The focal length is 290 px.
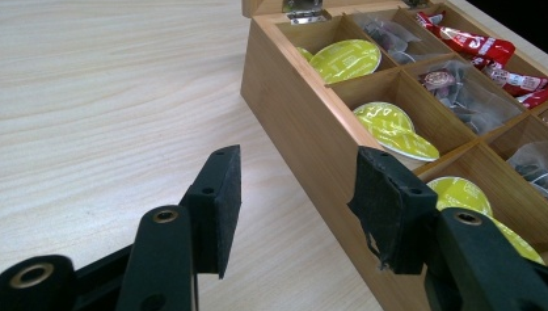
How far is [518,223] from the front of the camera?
0.16 meters

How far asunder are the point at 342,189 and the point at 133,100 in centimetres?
17.9

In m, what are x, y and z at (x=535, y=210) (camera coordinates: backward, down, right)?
(-0.155, 0.030, 0.144)

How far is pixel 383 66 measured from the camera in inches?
8.31

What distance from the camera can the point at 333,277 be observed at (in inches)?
7.07

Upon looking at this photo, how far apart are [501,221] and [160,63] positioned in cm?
28.7

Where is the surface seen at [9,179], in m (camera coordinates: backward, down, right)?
(-0.176, 0.015, -0.163)

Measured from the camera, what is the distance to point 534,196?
0.15 metres

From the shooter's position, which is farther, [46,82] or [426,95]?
[46,82]

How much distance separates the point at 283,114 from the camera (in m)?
0.20

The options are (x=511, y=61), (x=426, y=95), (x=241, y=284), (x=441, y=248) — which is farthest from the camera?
(x=511, y=61)

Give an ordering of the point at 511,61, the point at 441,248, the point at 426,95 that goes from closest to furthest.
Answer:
the point at 441,248 → the point at 426,95 → the point at 511,61

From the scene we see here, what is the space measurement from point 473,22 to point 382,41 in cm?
12.7

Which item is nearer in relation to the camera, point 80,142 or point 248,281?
point 248,281

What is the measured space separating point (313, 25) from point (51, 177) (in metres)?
0.21

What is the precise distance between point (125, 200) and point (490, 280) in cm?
18.8

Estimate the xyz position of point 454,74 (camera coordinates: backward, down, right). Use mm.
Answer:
(-219, -63, 140)

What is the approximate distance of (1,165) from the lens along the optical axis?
0.18 m

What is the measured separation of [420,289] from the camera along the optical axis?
0.13 meters

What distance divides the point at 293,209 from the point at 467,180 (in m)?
0.11

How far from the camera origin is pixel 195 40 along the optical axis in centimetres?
29.3

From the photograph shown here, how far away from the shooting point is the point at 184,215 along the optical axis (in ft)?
0.23

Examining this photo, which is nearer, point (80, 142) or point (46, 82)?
point (80, 142)
